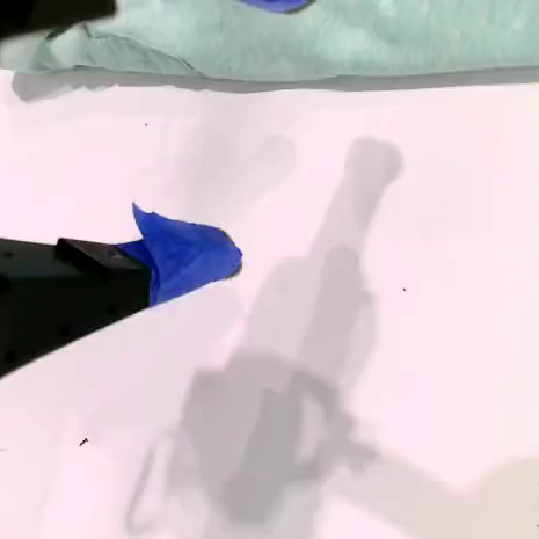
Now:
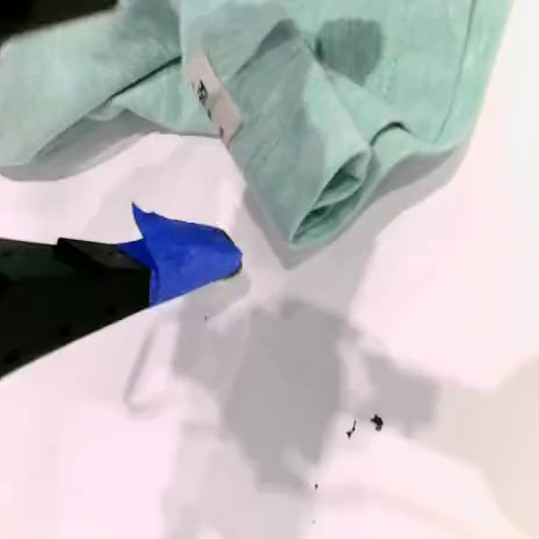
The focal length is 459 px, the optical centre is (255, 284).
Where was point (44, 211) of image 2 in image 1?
[195, 182]
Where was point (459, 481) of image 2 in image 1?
out of view
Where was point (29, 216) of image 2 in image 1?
[173, 185]
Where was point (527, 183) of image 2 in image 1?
out of view
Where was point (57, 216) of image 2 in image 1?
[213, 188]
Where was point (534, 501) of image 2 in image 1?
out of view
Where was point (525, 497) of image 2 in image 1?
out of view
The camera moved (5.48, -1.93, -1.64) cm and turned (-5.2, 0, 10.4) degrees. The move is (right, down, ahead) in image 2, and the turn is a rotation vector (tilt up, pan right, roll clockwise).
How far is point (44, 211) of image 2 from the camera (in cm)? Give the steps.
In image 1: (195, 182)
Lens distortion: small
Without the rotation = (195, 182) rotated by (5.2, 0, -10.4) degrees = (172, 150)
Disparity in x = 172 - 44 = 128 px
Pixels from centre = 172 - 255 = -83 px
Depth = (focal length * move right - pixels from centre * move ahead) / disparity = (459 * 5.48 - (-83) * (-1.64)) / 128 = (2515.32 - 136.12) / 128 = 2379.2 / 128 = 18.6 cm
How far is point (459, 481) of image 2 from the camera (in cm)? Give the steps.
In image 1: out of view, so can't triangulate
Depth by eye ≈ 8.4 cm
